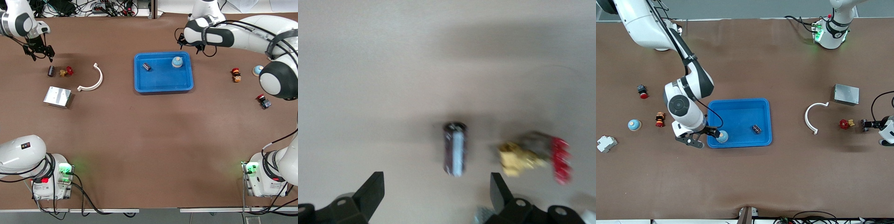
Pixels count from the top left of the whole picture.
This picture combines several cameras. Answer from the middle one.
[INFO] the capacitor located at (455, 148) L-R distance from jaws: 19 mm to the right
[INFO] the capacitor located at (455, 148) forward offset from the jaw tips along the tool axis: 49 mm
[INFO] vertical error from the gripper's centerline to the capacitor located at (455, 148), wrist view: 18 mm up
